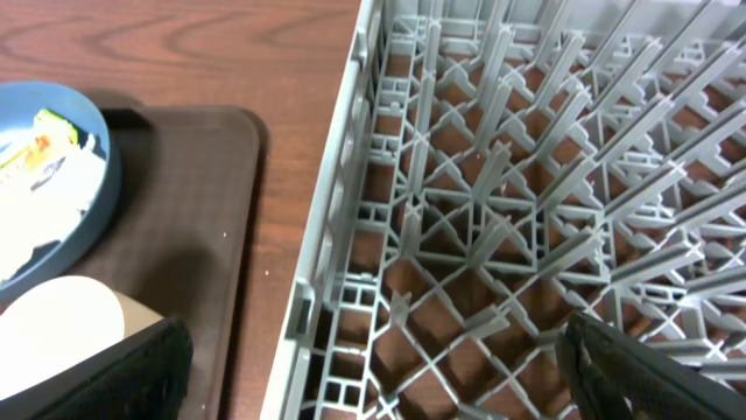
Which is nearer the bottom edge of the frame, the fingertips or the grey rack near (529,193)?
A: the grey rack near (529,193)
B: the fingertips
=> B: the fingertips
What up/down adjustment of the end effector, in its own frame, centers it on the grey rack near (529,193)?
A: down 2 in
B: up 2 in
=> A: down 2 in
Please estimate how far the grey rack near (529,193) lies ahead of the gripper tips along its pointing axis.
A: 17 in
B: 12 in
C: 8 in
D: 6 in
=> C: 8 in
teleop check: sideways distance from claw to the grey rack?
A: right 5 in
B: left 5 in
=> A: right 5 in
